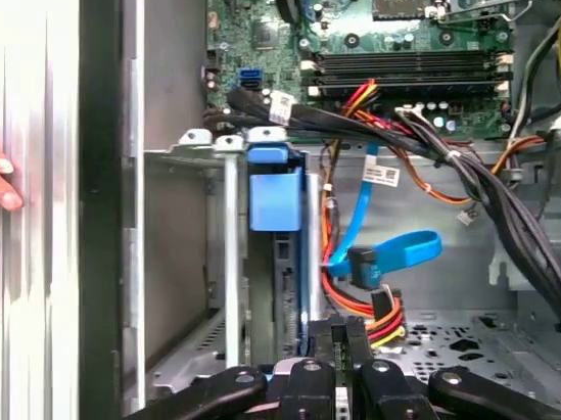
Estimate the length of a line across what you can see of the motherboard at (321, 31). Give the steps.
Real size ≈ 24.4 cm
Opposite edges: (206, 30), (509, 34)
Size in the image = √((509 − 206)² + (34 − 30)²) = 303 px
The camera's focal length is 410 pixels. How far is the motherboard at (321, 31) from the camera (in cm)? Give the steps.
Depth = focal length × real size / size in the image = 410 × 24.4 / 303 = 33.0 cm
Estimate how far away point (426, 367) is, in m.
0.252
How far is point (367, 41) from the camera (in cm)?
32.6
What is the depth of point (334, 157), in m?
0.279
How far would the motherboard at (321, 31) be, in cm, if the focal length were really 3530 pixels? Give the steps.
Depth = focal length × real size / size in the image = 3530 × 24.4 / 303 = 284.3 cm
